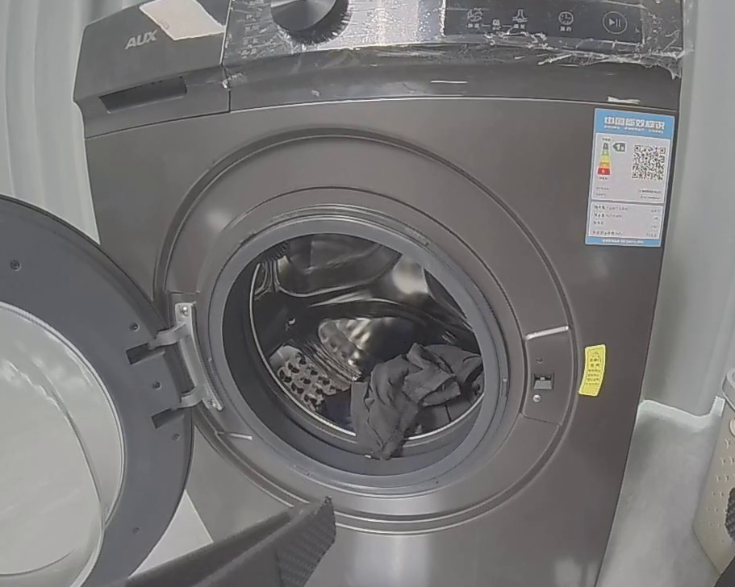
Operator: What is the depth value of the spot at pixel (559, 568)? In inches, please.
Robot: 17.6 inches.
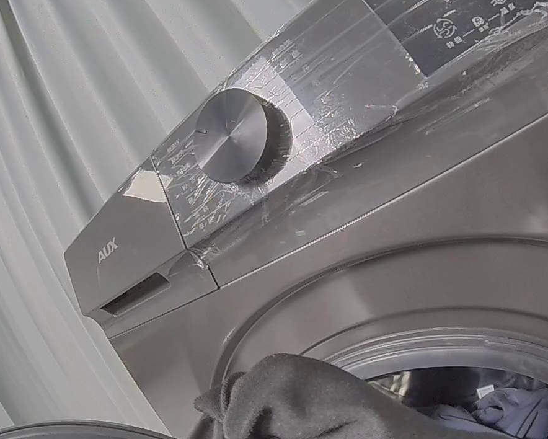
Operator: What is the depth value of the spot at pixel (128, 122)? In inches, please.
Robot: 35.8 inches.
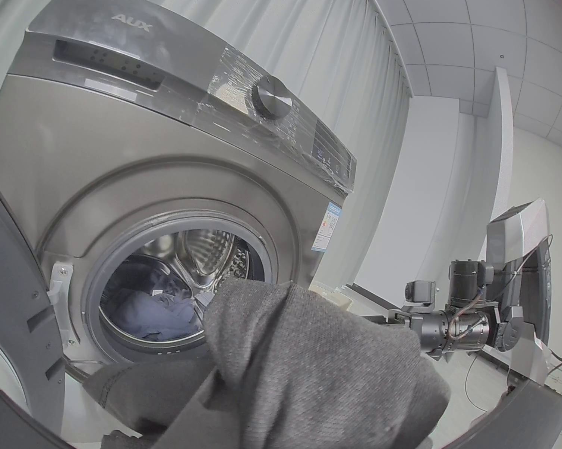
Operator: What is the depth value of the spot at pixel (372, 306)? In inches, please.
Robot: 83.4 inches.
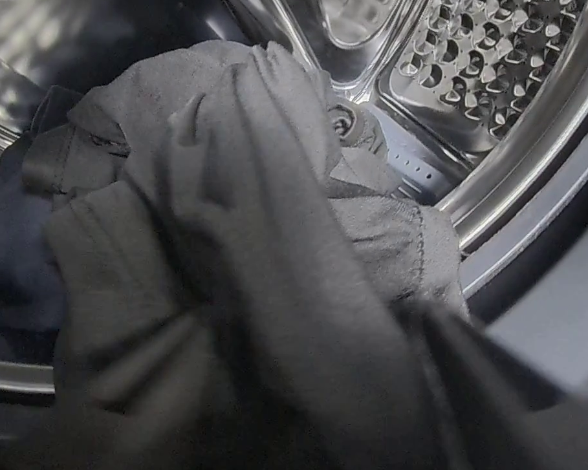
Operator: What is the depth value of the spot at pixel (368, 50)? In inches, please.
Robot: 11.7 inches.
